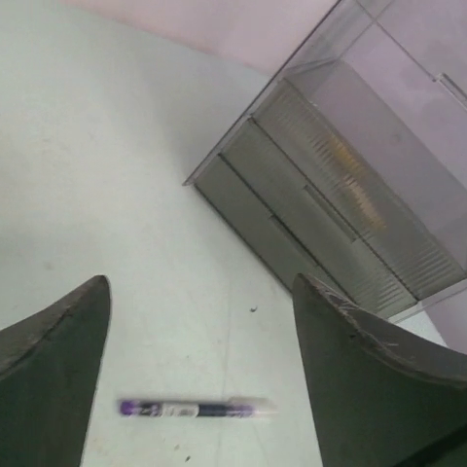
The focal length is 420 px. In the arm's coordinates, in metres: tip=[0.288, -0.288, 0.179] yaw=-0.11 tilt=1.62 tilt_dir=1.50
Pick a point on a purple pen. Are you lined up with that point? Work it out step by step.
Purple pen: pixel (133, 408)
Going straight down, the gripper lands at: (46, 424)
Gap right in the picture ~ 0.053 m
Gap up in the picture ~ 0.020 m
Picture right, in the arm's axes = (cos(yaw), sin(yaw)) = (cos(-0.11), sin(-0.11)) = (0.994, -0.110)
Picture up, in the arm's axes = (-sin(yaw), cos(yaw)) = (0.110, 0.994)
Move = gap right * picture right + gap up * picture up = 0.053 * (0.994, -0.110) + 0.020 * (0.110, 0.994) = (0.055, 0.014) m
Goal = tip + move = (0.288, -0.288) + (0.055, 0.014) = (0.343, -0.274) m
Length of the move = sqrt(0.055**2 + 0.014**2) = 0.057 m
Lined up (within 0.02 m)? 0.057 >= 0.02, so no
